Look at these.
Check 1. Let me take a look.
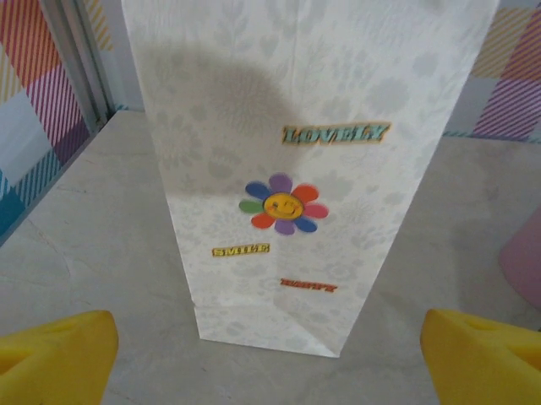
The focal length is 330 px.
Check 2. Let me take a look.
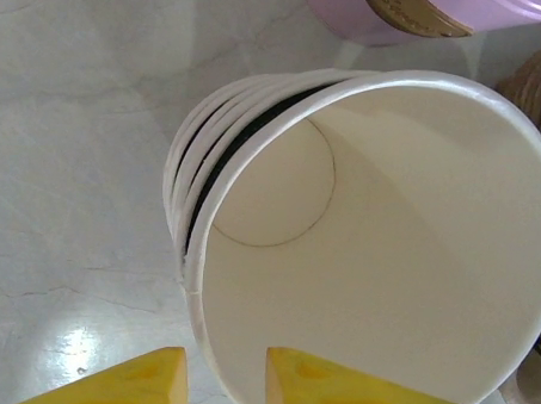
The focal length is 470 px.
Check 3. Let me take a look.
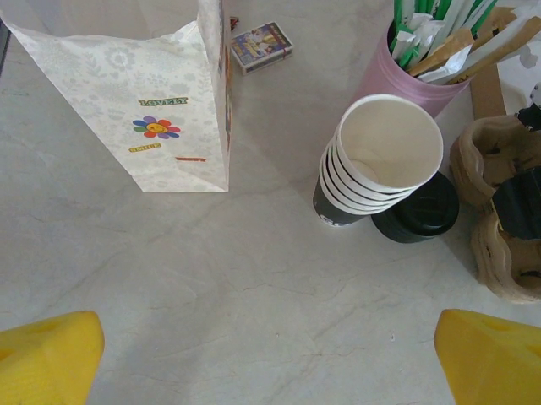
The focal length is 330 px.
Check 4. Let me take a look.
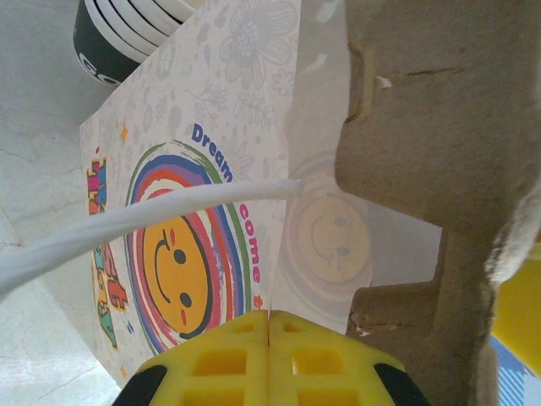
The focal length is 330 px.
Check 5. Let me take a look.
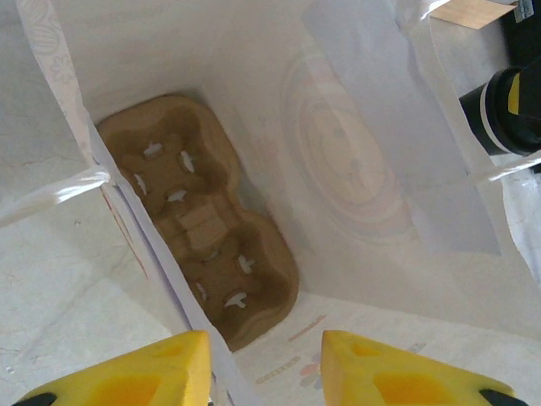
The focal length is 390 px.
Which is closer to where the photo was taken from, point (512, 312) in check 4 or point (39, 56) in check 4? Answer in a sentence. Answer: Point (512, 312) in check 4 is nearer.
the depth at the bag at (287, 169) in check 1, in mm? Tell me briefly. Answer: Around 137 mm.
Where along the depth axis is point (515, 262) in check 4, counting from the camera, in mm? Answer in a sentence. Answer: The camera is 66 mm from point (515, 262) in check 4.
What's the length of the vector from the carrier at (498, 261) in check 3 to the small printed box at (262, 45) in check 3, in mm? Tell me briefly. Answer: approx 420 mm
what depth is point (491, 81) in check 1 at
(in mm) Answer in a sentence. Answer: I'd estimate 472 mm.
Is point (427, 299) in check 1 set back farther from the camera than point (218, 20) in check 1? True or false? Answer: True.
